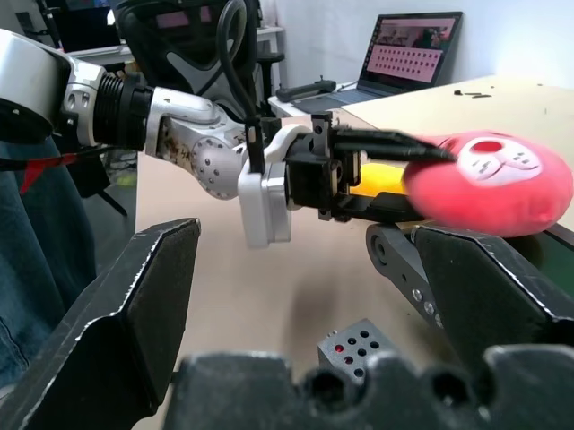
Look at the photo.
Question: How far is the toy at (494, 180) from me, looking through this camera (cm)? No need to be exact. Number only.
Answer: 19

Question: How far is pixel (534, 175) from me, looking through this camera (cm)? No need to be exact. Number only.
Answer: 19

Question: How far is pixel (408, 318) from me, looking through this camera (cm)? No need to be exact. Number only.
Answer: 26

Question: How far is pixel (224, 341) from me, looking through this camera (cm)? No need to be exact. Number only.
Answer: 26

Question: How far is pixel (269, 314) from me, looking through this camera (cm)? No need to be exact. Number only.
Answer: 28

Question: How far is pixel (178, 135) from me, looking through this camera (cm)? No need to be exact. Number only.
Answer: 28

